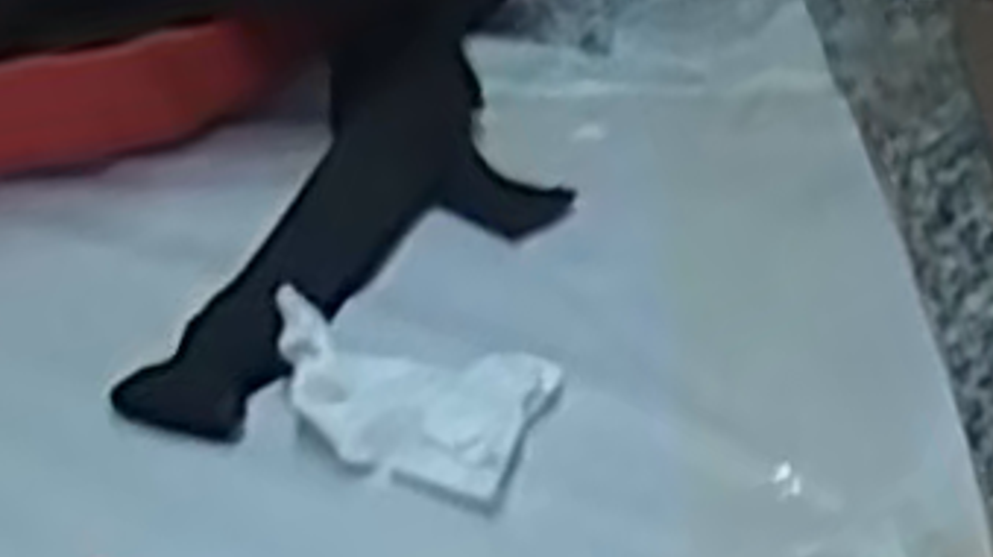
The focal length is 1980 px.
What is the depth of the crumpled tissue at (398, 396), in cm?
46.0
